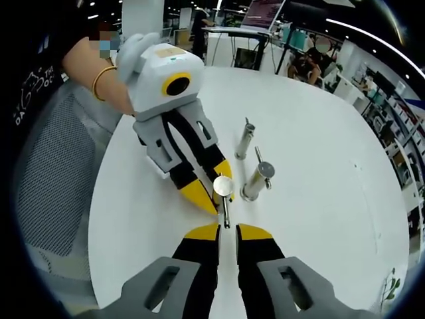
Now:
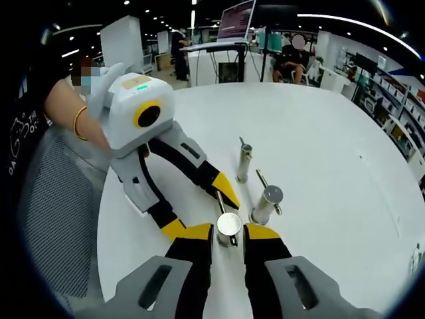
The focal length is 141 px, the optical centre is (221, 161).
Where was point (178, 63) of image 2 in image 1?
[197, 41]
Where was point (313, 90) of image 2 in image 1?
[325, 94]
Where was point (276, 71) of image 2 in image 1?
[293, 66]
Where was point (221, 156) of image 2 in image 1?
[225, 133]
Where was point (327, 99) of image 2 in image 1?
[336, 105]
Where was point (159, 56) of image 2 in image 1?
[179, 30]
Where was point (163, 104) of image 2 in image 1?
moved
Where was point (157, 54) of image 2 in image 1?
[177, 28]
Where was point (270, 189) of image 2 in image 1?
[264, 165]
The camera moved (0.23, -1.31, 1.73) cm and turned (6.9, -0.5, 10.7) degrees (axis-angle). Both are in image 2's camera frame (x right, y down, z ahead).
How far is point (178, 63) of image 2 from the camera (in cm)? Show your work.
Match in image 1: (197, 41)
Lens distortion: too large to triangulate
Depth by eye ≈ 261.8 cm
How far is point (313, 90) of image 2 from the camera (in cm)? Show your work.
Match in image 1: (325, 94)
Lens distortion: too large to triangulate
Depth by eye ≈ 53.4 cm
